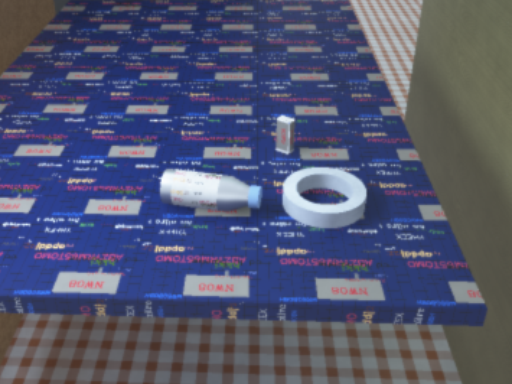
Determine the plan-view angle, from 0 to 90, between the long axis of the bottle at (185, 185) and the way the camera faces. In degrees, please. ~80°
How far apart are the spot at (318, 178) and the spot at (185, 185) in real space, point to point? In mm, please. ~191 millimeters
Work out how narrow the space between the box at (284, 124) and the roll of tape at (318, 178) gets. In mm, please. ~80 millimeters
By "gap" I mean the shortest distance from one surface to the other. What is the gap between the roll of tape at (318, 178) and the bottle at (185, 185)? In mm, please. ~30 millimeters
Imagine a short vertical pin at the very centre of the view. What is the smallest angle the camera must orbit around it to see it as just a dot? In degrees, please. ~56°
